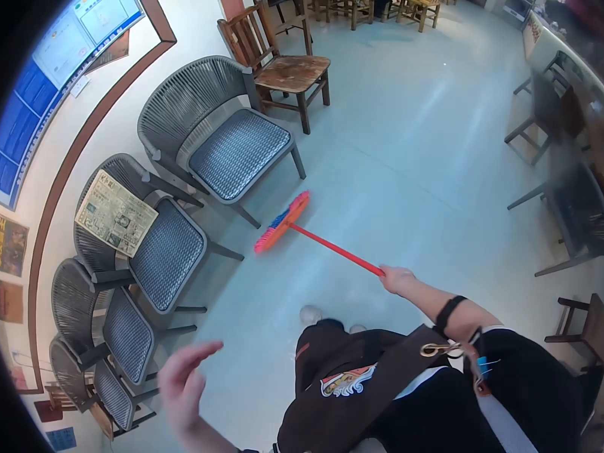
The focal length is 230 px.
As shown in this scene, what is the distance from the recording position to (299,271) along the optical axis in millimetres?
1406

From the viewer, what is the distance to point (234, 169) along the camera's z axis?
1015 mm

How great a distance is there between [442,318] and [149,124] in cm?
128.2

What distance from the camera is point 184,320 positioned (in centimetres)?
122.5

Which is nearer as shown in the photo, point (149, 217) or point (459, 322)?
point (459, 322)

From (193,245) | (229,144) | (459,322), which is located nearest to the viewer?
(459,322)

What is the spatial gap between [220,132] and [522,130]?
2.01 metres

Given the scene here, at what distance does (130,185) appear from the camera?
84.5cm

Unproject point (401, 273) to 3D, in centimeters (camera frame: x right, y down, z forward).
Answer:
(24.1, 11.5, 51.8)

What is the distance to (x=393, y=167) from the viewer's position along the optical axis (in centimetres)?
189.1

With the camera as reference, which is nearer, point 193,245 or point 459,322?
point 459,322

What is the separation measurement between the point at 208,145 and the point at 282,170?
1.432ft

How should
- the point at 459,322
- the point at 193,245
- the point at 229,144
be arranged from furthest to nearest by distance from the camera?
the point at 229,144 > the point at 193,245 > the point at 459,322

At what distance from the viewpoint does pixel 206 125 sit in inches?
50.31

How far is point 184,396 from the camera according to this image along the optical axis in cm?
17.0

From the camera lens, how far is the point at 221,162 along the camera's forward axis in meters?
1.04

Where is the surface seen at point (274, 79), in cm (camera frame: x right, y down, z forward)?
(-18.8, -83.9, 113.1)

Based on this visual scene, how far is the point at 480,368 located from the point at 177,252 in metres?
1.09

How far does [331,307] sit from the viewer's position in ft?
4.01

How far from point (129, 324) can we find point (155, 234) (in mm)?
503

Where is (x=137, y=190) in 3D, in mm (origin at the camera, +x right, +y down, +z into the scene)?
(-781, -175, 880)

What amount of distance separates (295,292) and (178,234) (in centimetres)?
70.2
